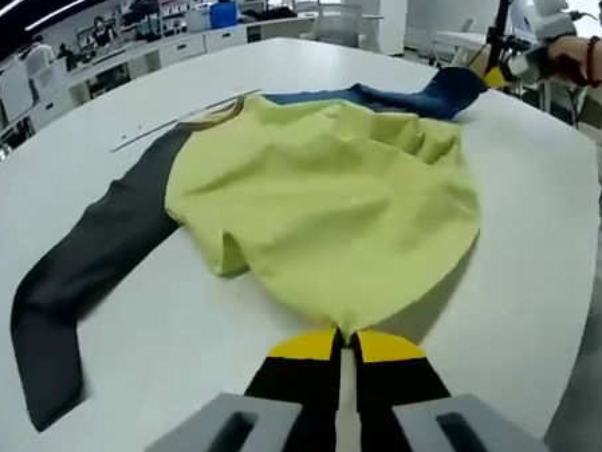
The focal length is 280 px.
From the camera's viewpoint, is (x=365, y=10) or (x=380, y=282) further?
(x=365, y=10)

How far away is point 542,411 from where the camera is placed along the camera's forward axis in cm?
9.5

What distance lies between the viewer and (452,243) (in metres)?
0.178

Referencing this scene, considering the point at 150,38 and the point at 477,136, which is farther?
the point at 150,38

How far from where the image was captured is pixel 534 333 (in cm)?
13.1

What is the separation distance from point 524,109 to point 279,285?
0.598m

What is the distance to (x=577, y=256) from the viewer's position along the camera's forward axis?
0.164 m

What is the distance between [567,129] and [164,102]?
0.836m

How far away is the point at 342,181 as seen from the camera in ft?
0.736

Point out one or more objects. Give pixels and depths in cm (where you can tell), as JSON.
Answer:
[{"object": "garment", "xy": [330, 199], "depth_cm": 20.2}, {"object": "thin pale strip", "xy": [220, 114], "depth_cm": 38.1}, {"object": "blue sleeve", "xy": [418, 99], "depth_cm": 35.7}, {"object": "white table", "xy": [156, 352], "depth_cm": 15.3}, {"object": "dark grey sleeve", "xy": [81, 276]}]

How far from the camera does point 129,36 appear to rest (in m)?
3.631

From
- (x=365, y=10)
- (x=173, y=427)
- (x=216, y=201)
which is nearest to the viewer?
(x=173, y=427)

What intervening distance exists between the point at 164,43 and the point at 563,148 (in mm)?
2538

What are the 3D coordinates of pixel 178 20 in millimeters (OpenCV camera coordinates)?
(-2547, -3841, 4037)

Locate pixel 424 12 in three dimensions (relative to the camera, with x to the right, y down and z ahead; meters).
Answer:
(2.004, -3.725, 3.544)

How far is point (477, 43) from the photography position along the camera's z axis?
4.513 feet

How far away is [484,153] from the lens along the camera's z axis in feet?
0.940

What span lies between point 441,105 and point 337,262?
1.055 feet
